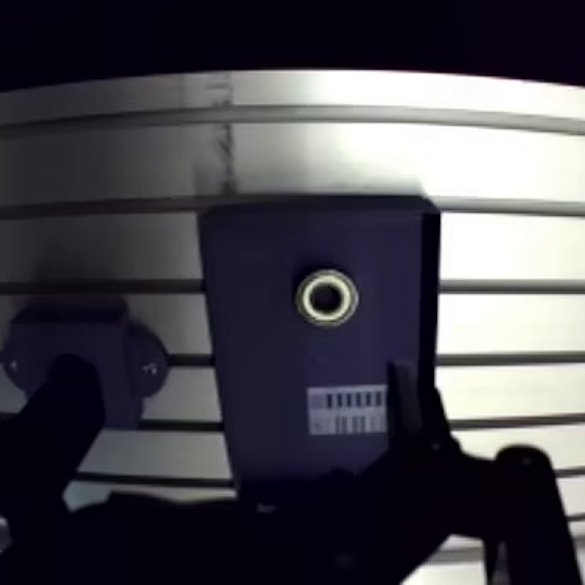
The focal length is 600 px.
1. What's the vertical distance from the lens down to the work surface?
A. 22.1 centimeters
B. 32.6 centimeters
B
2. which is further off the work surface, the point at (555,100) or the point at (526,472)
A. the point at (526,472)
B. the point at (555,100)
A
